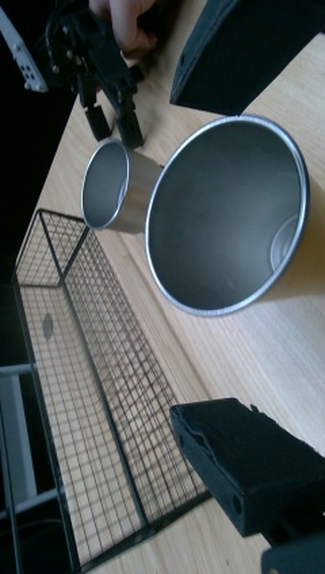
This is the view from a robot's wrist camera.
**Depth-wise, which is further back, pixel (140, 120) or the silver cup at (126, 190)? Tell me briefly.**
As for pixel (140, 120) and the silver cup at (126, 190), the farther away is pixel (140, 120).

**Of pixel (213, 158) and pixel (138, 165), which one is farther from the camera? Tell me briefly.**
Out of pixel (138, 165) and pixel (213, 158), the one further from the camera is pixel (138, 165).

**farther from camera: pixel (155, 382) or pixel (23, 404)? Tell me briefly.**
Of the two, pixel (155, 382) and pixel (23, 404), the farther is pixel (23, 404).

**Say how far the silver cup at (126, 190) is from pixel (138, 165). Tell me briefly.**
distance from the silver cup at (126, 190) to pixel (138, 165) is roughly 0.025m

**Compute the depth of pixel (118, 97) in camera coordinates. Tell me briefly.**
Measured from the camera, pixel (118, 97) is 0.304m away.

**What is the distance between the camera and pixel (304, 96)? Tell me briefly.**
The estimated depth of pixel (304, 96) from the camera is 0.212m.

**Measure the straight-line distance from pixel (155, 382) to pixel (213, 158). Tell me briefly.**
Taking depth into account, pixel (155, 382) and pixel (213, 158) are 0.236m apart.

